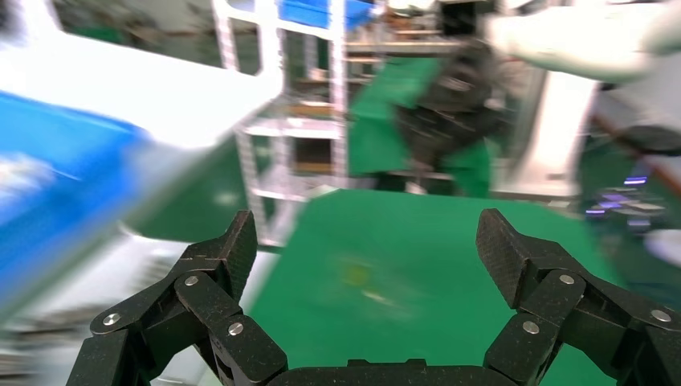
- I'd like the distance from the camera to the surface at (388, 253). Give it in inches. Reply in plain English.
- That's 25.3 inches.
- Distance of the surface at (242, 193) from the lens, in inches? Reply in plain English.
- It's about 92.2 inches away.
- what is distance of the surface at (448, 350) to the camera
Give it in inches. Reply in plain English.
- 18.8 inches, roughly.
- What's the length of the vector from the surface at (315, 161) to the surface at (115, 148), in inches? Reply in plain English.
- Estimated: 58.3 inches.
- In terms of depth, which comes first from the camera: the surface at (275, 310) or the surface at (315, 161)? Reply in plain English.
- The nearer one is the surface at (275, 310).
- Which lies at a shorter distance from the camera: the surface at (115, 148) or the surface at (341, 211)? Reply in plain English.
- Looks like the surface at (115, 148).
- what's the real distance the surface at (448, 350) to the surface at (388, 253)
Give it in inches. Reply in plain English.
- Approximately 8.1 inches.
